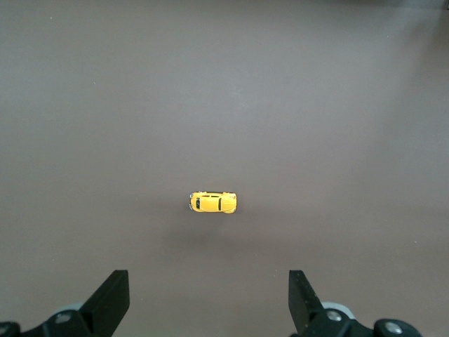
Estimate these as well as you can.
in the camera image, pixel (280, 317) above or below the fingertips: Below.
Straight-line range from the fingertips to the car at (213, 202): 45 cm.
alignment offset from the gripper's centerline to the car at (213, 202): Left 2 cm; down 5 cm.
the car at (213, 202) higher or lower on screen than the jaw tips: Higher.
